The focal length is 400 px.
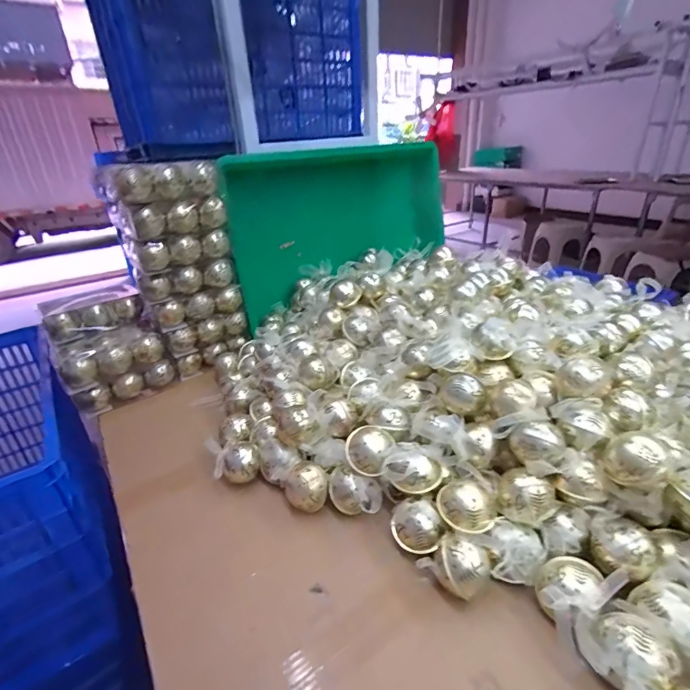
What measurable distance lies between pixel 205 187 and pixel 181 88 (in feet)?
1.713

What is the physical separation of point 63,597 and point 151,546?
1.069 ft

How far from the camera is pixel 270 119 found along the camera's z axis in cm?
112.7

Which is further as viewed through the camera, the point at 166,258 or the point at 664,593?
the point at 166,258

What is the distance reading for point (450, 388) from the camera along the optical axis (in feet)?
1.638

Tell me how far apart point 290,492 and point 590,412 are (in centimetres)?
36.4

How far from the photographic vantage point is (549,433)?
0.424 m

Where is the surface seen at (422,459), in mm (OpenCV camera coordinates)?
(89, 131, 456)

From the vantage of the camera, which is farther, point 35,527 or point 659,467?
point 35,527

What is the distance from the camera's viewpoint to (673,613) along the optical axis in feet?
1.100

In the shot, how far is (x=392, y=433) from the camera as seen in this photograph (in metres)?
0.509

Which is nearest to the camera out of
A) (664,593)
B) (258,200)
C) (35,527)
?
(664,593)

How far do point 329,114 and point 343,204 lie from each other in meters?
0.420

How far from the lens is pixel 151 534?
0.496m

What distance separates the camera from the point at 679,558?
381mm

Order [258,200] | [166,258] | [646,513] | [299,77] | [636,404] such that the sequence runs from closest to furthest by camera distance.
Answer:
[646,513]
[636,404]
[166,258]
[258,200]
[299,77]

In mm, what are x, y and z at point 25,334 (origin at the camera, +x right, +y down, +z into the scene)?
(-822, -28, 1023)

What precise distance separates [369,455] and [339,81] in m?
1.169

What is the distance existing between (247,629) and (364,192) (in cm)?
91.6

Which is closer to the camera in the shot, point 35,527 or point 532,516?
point 532,516

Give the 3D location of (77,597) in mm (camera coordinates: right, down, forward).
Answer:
(-445, 420, 663)

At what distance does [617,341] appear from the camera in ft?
1.841

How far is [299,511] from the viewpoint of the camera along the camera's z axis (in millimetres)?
503
